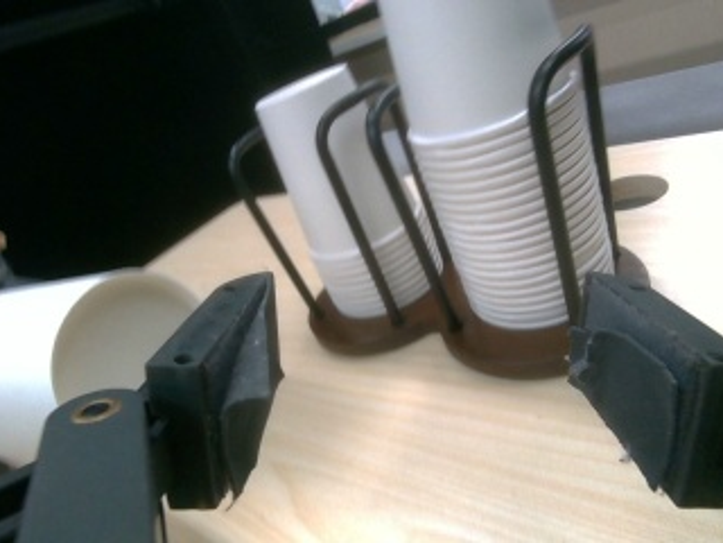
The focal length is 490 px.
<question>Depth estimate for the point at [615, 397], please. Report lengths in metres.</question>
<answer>0.084 m</answer>
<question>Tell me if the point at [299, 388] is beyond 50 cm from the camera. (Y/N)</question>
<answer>N</answer>
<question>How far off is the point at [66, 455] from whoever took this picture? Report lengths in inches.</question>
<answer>2.3 in</answer>
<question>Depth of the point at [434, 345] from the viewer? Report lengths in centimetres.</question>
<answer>27.0 cm</answer>
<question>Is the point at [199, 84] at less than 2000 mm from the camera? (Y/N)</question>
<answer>Y</answer>
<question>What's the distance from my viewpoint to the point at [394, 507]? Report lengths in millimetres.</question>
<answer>195 mm</answer>
